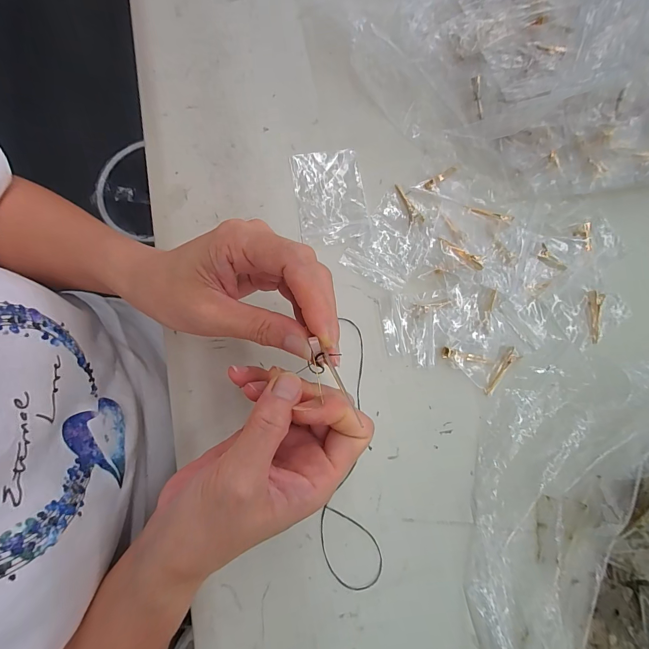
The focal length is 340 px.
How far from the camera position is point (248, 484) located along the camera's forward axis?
15.6cm

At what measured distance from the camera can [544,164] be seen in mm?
298

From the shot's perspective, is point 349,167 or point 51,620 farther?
point 349,167

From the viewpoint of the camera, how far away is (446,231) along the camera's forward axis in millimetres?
295

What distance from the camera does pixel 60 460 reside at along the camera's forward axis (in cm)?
22.1

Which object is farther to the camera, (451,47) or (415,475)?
(451,47)

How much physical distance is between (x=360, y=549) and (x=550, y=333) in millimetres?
229

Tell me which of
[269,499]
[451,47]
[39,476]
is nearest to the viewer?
[269,499]

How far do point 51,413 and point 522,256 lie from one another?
0.369 meters

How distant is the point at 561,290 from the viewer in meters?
0.287

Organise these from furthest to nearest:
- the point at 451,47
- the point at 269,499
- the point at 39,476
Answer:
the point at 451,47 → the point at 39,476 → the point at 269,499

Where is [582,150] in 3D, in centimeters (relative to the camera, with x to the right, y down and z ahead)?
(22.8, -15.3, 29.9)

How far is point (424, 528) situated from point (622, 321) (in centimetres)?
24.0

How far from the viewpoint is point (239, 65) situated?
0.334m

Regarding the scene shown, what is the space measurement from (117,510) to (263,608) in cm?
12.8

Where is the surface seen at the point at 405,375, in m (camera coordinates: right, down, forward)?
(0.067, 0.042, 0.279)

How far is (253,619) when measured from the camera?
0.795ft

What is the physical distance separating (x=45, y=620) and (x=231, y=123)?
381 millimetres

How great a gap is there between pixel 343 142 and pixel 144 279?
0.725ft

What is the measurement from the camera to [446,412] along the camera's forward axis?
27.3 cm

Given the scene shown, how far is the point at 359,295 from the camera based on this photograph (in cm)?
29.0

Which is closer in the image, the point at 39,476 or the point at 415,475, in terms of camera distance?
the point at 39,476

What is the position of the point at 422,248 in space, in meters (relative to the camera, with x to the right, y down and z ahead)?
(0.085, -0.066, 0.293)
